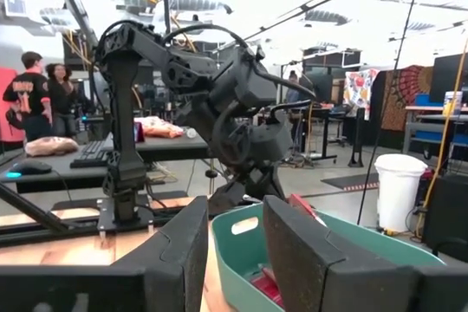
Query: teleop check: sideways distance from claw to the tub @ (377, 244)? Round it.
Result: right by 22 cm
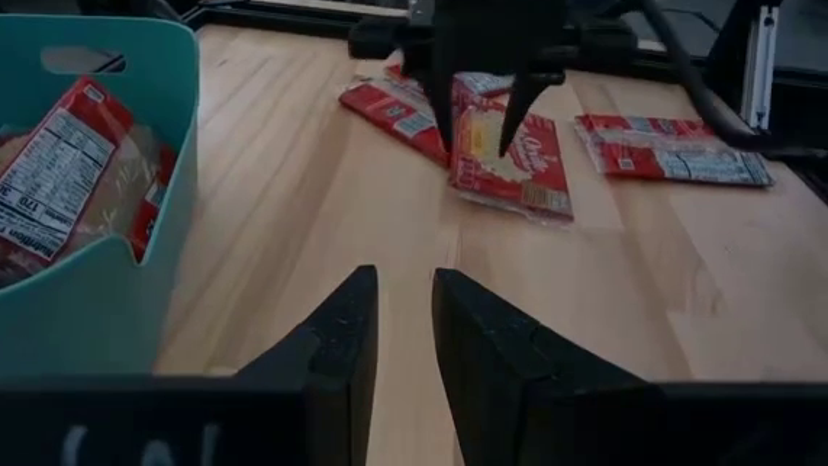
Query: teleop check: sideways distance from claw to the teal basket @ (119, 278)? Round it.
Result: left by 11 cm
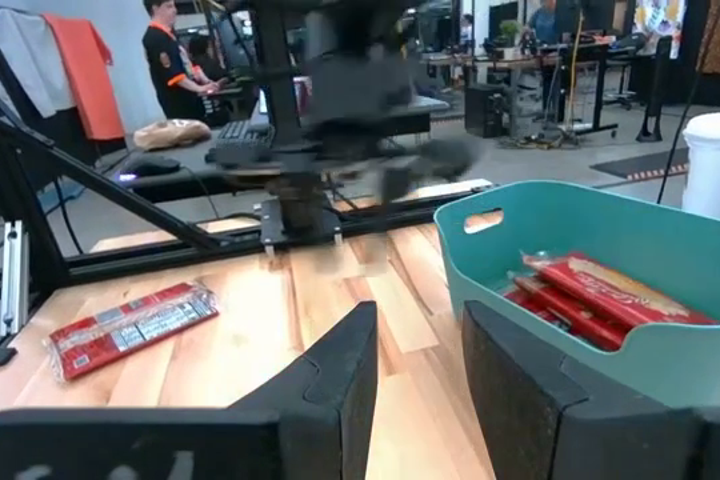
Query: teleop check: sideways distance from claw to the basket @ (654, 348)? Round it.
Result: right by 16 cm
